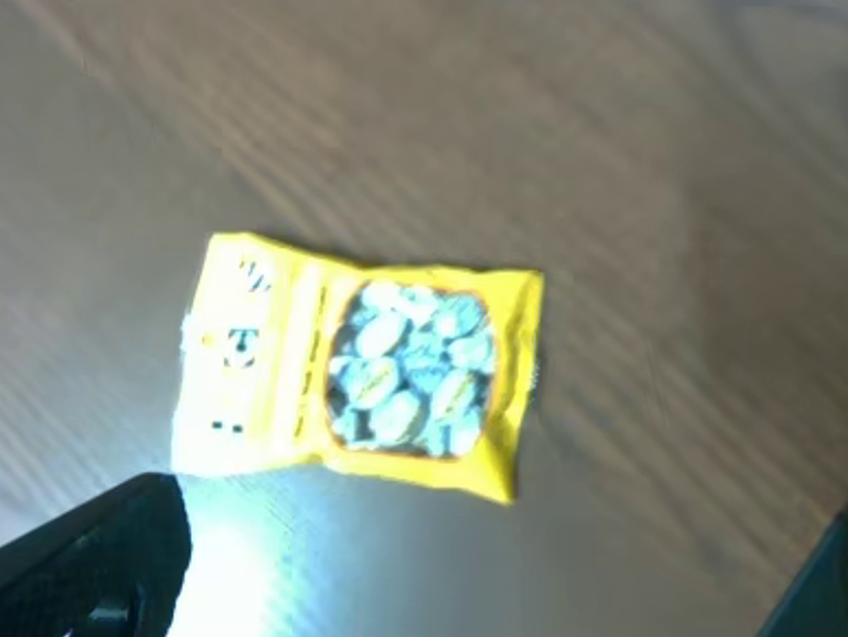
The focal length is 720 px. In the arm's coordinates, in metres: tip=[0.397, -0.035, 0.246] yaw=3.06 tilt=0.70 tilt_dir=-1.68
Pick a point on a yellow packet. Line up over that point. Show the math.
Yellow packet: at (359, 367)
Spot straight below the gripper: (490, 459)
Gap right in the image ~ -0.062 m
Gap up in the image ~ 0.041 m
Image right, in the arm's axes = (cos(yaw), sin(yaw)) = (cos(3.06), sin(3.06)) = (-0.997, 0.082)
Image up, in the arm's axes = (-sin(yaw), cos(yaw)) = (-0.082, -0.997)
Move = gap right * image right + gap up * image up = -0.062 * (-0.997, 0.082) + 0.041 * (-0.082, -0.997) = (0.058, -0.046) m
Goal = tip + move = (0.397, -0.035) + (0.058, -0.046) = (0.455, -0.081) m
Length of the move = sqrt(0.058**2 + (-0.046)**2) = 0.074 m
Already lined up (within 0.02 m)? 0.074 >= 0.02, so no
